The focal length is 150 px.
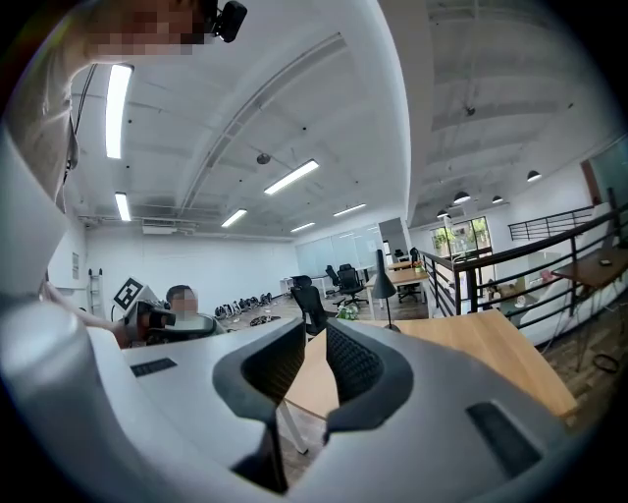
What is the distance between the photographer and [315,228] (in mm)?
6468

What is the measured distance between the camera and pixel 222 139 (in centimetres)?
174.3

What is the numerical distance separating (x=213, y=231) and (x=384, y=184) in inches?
245.20

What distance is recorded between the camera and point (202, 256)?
4260 mm

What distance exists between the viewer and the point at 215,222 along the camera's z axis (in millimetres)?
4232

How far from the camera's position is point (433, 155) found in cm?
284.8

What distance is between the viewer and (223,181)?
10.194 ft

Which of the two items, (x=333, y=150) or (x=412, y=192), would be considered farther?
(x=333, y=150)

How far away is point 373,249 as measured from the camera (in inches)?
215.70

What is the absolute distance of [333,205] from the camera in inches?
233.77

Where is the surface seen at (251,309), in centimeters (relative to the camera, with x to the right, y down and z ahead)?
(-224.3, 220.9, 480.0)

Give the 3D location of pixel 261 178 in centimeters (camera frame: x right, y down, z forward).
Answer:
(-136.6, -179.2, 346.8)

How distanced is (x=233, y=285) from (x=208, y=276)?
91.6 centimetres

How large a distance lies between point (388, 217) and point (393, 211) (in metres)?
0.311

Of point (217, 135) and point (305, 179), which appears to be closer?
point (217, 135)

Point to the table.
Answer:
(472,344)

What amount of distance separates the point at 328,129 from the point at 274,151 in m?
1.165

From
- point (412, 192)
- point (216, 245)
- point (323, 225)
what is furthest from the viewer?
point (323, 225)
